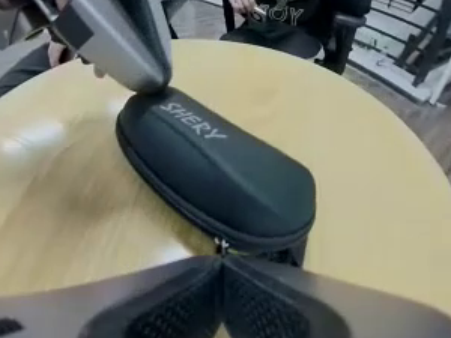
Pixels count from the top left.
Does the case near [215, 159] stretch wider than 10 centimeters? No
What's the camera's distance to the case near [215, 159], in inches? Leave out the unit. 5.0
